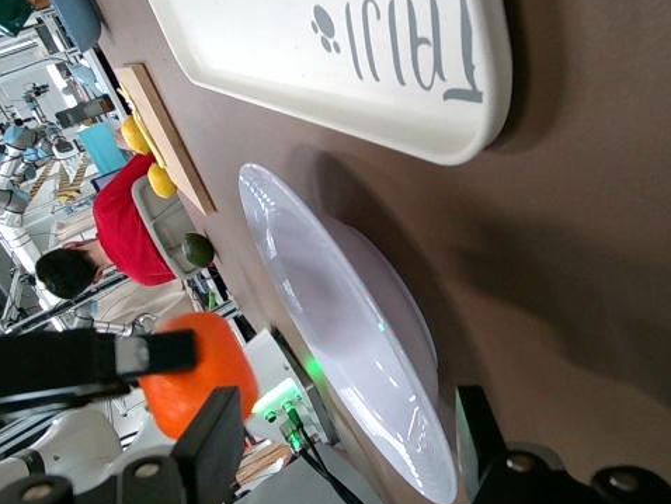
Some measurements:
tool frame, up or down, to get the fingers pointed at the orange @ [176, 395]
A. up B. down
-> B
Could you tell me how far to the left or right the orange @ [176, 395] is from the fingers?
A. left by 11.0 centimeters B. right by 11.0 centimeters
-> A
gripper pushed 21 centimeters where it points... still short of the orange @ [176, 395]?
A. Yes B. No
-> B
